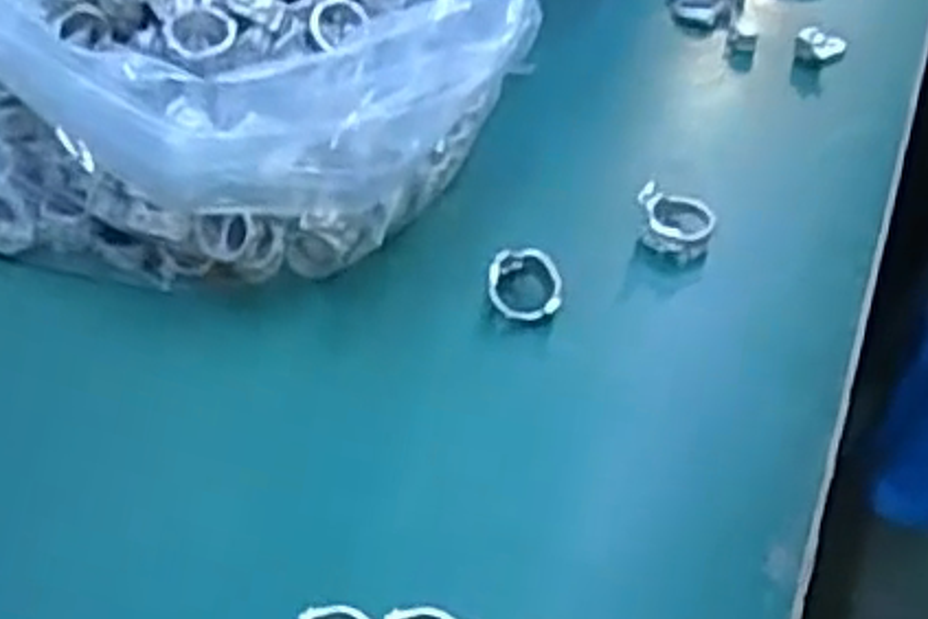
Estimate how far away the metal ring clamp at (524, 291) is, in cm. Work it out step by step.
Opposite edges: (525, 247), (525, 326)
Real span ≈ 2.7 cm
Span in the image = 326 - 247 = 79 px
Focal length ≈ 1250 px
Distance = focal length × real span / span in the image = 1250 × 2.7 / 79 = 42.7 cm
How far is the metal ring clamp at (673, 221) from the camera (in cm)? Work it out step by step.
Opposite edges: (637, 199), (716, 227)
Real span ≈ 3.0 cm
Span in the image = √((716 - 637)² + (227 - 199)²) = 84 px
Distance = focal length × real span / span in the image = 1250 × 3.0 / 84 = 44.6 cm
